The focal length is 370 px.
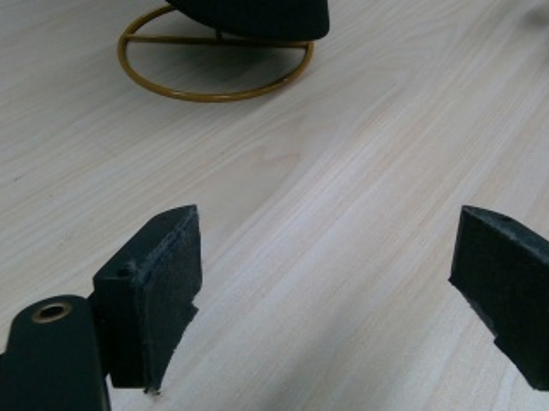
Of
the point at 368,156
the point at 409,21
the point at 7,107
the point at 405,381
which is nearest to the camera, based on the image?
the point at 405,381

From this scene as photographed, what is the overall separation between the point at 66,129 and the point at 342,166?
18.4cm

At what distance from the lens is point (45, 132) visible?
251 mm

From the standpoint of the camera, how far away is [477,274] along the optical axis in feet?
0.292

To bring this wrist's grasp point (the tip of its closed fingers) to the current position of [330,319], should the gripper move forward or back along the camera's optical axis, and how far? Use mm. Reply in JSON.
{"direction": "forward", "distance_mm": 63}

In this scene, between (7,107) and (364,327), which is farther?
(7,107)

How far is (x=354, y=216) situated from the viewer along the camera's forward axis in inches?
8.35

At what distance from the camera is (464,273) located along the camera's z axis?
9.5cm

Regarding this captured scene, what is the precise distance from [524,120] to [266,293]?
0.233 meters

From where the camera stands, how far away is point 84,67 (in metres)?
0.295

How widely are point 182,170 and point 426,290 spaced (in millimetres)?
156

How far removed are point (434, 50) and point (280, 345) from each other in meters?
0.289

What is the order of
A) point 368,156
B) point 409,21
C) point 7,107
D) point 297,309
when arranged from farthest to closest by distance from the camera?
point 409,21 → point 7,107 → point 368,156 → point 297,309

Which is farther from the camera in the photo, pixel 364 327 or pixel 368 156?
pixel 368 156

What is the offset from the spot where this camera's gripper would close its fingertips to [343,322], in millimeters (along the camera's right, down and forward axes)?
(17, 48, 62)

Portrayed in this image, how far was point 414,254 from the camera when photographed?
197 mm

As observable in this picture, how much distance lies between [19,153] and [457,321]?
27.0 cm

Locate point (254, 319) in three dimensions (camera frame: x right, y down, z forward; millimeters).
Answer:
(-9, 54, 176)

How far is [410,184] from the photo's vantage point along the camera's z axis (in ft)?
0.746

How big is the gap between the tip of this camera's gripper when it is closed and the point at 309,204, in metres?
0.105

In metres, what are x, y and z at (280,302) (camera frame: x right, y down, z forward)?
(0.003, 0.047, 0.181)

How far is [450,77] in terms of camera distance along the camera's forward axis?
29.7 centimetres

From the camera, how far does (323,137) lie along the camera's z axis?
252mm

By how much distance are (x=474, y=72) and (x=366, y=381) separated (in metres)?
0.269

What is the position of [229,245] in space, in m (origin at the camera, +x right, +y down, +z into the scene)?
(-0.024, 0.022, 0.200)

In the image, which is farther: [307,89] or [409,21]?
[409,21]

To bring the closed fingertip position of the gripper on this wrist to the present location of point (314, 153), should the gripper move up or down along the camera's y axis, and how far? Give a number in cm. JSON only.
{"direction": "up", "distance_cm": 4.2}
